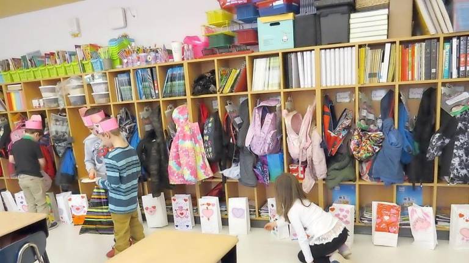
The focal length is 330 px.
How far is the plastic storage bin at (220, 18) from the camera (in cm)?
344.1
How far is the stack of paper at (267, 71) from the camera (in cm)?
335.9
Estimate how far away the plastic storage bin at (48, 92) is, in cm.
427.7
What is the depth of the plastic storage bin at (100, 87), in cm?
397.3
